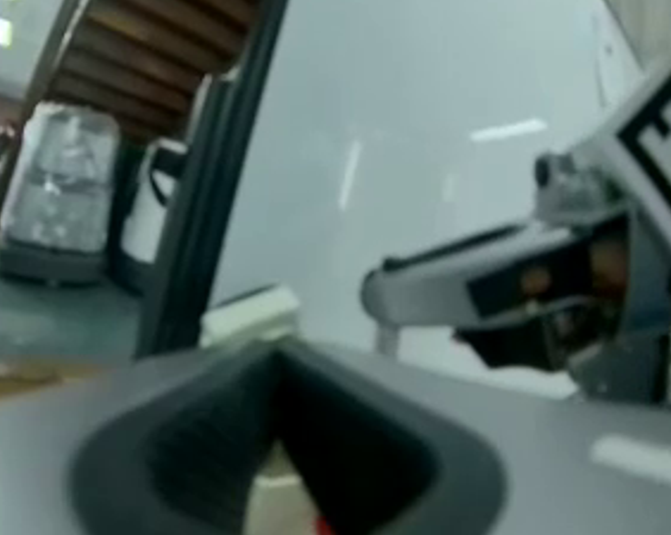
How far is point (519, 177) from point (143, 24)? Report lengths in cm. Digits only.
276.0
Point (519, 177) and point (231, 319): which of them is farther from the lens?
point (519, 177)
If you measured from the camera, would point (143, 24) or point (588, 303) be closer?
point (588, 303)
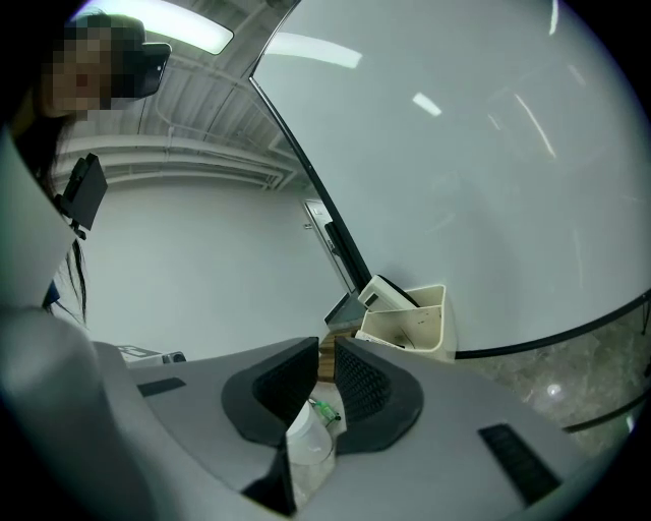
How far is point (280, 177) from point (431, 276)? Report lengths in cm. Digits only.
261.3
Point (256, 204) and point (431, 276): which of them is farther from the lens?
point (256, 204)
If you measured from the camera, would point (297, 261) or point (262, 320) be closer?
point (262, 320)
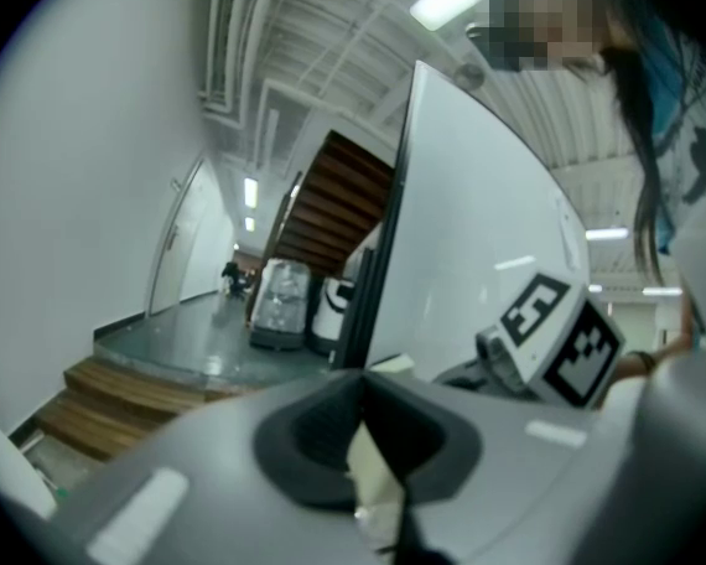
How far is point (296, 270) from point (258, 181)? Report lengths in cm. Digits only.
198.2
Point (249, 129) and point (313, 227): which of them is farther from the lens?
point (313, 227)
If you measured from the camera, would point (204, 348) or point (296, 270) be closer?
point (204, 348)
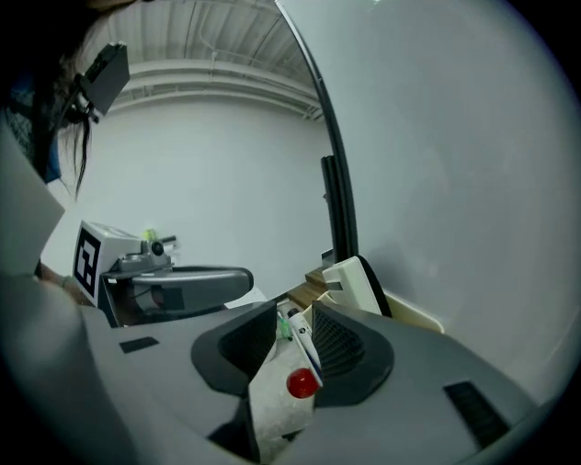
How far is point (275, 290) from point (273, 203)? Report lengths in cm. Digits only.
105.4
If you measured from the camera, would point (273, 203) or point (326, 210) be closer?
point (273, 203)
